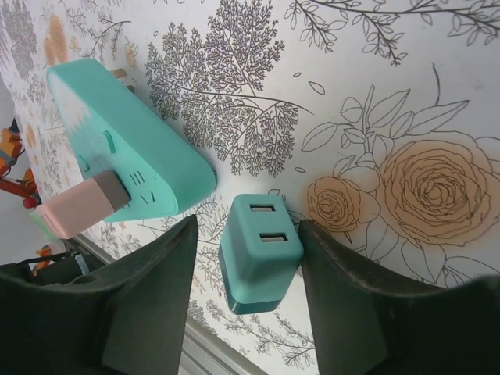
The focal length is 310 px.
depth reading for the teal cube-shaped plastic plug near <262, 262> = 13 cm
